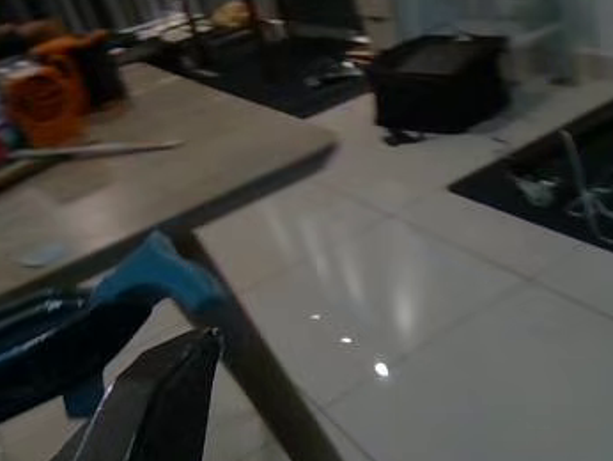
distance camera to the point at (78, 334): 264 mm
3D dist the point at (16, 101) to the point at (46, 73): 43 mm
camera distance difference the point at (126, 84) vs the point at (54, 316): 721 mm
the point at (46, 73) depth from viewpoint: 789 mm
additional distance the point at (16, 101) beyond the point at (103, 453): 708 mm
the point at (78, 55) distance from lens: 887 mm
